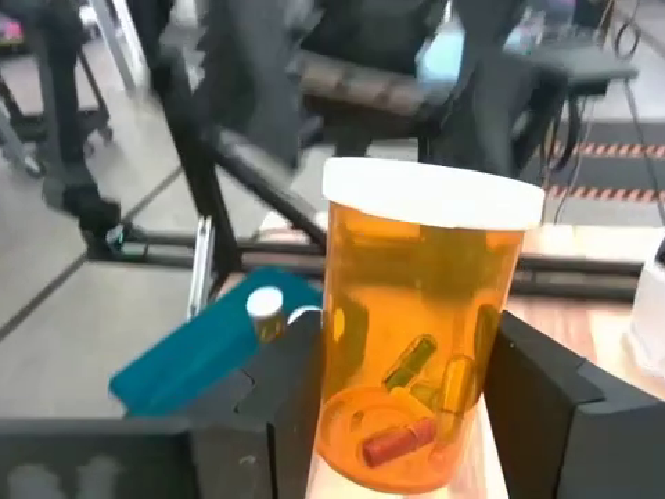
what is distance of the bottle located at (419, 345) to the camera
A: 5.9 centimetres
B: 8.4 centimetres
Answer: B
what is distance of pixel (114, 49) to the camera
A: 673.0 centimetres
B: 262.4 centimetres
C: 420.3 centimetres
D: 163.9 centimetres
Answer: C
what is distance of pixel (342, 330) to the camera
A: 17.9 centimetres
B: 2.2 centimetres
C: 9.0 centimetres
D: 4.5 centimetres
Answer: C
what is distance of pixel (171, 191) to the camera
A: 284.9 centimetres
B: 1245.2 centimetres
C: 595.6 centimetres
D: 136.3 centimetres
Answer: A
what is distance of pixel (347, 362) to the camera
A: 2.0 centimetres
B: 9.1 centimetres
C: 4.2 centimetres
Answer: B
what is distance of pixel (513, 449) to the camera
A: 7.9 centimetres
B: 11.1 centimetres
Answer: A
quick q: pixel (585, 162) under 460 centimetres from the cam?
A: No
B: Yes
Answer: B
